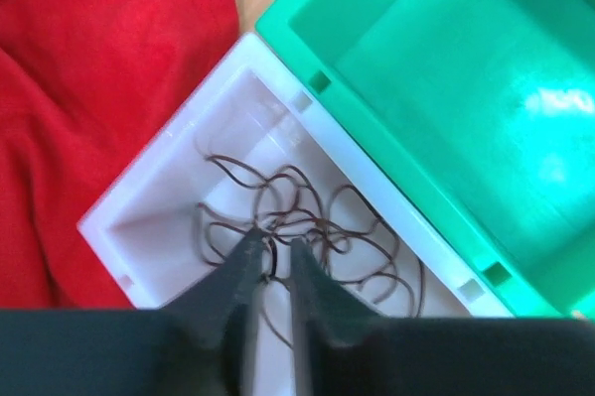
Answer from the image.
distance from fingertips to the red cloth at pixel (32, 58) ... 20.7 cm
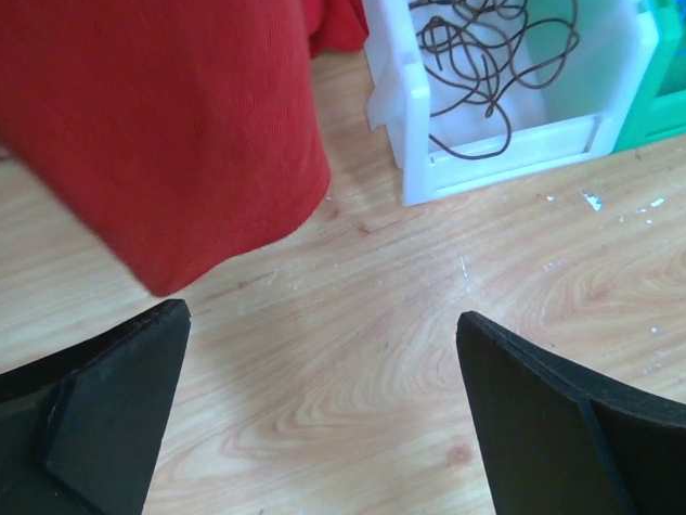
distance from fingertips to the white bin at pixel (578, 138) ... 18.3 cm
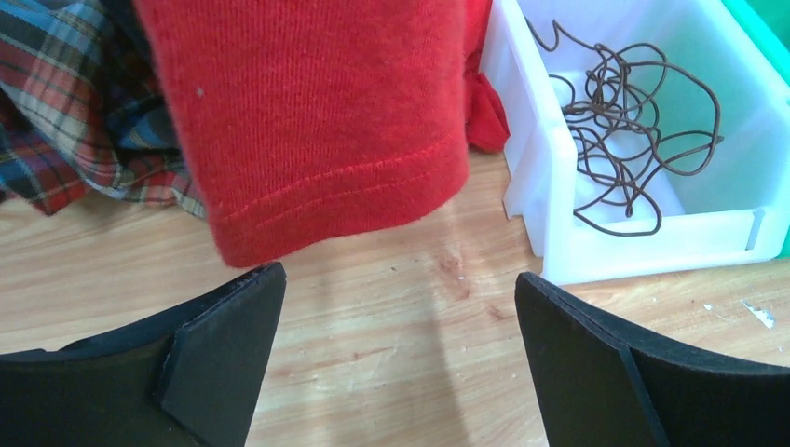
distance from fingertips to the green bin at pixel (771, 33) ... 22.8 cm
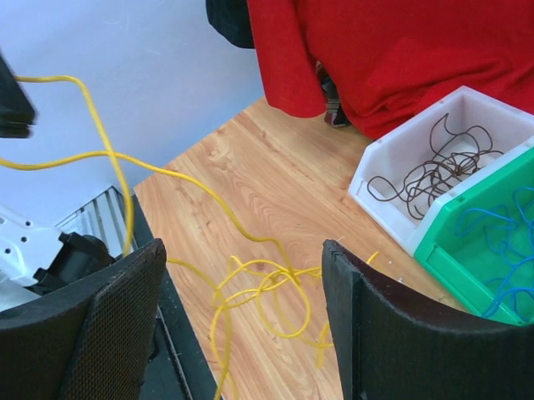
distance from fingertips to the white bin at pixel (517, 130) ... 37.0 cm
